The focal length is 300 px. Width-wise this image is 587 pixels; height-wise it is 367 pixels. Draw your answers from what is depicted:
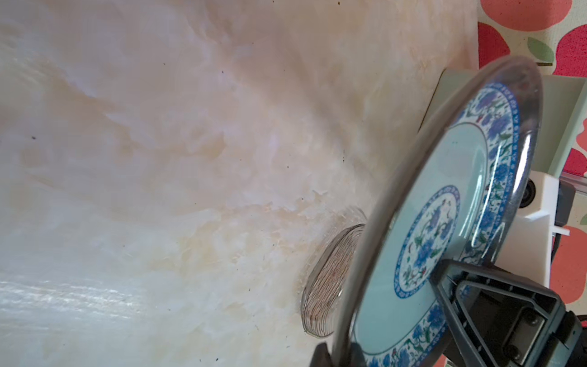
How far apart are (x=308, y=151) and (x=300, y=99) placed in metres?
0.049

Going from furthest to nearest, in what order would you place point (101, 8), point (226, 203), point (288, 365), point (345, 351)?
point (288, 365) > point (226, 203) > point (101, 8) > point (345, 351)

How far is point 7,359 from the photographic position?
18.3cm

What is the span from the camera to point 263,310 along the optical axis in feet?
1.067

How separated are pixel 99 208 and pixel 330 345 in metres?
0.387

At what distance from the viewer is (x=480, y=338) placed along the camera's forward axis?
0.537ft

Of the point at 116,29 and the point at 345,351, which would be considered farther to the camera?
the point at 116,29

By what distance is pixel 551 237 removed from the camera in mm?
190

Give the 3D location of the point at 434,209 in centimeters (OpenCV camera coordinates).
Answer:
(6.3, 1.1, 12.8)

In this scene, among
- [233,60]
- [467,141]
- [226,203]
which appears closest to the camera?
[467,141]

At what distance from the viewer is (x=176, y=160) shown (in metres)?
0.209

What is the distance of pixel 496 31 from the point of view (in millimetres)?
513

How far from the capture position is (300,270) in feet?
1.145

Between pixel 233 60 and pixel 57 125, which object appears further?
pixel 233 60

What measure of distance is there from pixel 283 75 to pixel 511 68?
17.1 cm

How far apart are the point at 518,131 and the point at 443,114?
8.8 cm

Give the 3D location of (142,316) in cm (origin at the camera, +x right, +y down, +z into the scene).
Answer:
(-10.3, 8.7, 23.0)

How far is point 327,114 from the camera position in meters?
0.297

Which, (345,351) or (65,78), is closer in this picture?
(345,351)

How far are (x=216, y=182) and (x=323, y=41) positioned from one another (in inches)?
5.62

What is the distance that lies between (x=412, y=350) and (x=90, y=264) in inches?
7.38

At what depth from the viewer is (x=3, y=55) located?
0.471 feet

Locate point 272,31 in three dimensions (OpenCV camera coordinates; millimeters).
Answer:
(-14, -103, 225)
